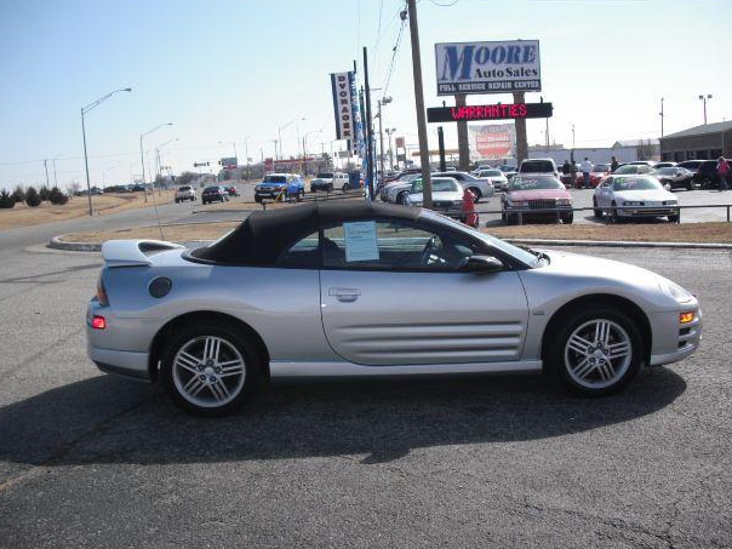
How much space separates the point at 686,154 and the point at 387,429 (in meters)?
69.3

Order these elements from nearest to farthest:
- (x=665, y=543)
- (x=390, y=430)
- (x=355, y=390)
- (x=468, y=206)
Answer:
(x=665, y=543), (x=390, y=430), (x=355, y=390), (x=468, y=206)

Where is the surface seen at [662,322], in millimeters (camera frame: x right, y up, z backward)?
(2118, -347, -5149)

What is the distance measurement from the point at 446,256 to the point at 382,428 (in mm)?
1322

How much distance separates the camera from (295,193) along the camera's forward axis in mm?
53749

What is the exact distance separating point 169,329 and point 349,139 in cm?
4733

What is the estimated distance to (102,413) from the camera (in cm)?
527

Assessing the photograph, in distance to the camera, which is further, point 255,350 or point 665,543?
point 255,350

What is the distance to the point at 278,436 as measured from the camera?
4.67m

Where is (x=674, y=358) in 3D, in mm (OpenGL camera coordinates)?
(2233, -605, -5214)

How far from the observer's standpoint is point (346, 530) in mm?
3400

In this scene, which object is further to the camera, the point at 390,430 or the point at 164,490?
the point at 390,430

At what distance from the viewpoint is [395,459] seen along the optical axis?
4.21m

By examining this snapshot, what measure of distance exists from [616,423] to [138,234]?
21.9m

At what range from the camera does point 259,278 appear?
5.08 metres

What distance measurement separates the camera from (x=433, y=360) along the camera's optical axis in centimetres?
505

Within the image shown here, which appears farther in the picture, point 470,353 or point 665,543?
point 470,353

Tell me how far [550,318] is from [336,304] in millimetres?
1515

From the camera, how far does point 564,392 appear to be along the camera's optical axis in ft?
17.2

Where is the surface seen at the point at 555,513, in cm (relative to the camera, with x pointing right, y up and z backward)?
(91, -115, -347)

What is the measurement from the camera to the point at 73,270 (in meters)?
14.3

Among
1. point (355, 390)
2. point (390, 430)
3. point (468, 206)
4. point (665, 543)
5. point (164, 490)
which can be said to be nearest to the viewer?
point (665, 543)

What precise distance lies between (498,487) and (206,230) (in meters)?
20.6
